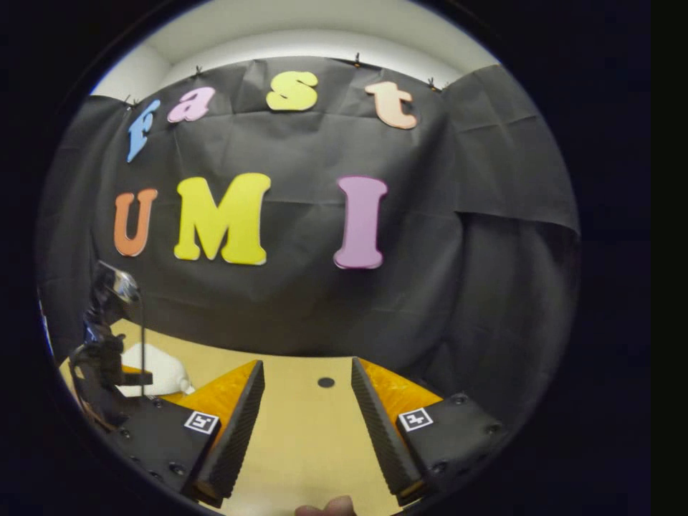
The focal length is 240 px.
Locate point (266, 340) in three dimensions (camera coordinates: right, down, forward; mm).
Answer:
(-274, 338, 768)

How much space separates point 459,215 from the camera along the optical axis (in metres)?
0.855

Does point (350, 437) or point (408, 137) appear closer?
point (350, 437)

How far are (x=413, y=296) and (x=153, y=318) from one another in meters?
1.024

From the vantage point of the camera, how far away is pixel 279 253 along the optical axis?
0.729 metres

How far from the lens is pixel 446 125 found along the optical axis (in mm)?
812

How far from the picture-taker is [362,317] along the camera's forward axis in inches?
31.73

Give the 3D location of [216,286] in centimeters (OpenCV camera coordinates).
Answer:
(-42.7, 10.2, 70.8)

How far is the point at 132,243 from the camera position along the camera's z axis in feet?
2.084

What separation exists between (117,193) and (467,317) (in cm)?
153.9

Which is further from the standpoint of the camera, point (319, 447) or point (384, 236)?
point (384, 236)

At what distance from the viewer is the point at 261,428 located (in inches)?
15.36

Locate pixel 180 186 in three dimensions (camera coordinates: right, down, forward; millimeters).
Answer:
(-568, -314, 664)

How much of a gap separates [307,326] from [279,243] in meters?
0.337

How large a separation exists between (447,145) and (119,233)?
141.4cm

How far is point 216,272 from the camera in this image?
0.706 metres

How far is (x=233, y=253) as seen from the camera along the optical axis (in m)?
0.706

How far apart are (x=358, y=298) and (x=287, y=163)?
0.565 metres

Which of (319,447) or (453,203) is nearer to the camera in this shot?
(319,447)

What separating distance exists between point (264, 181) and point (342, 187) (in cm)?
25.2

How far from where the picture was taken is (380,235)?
777mm
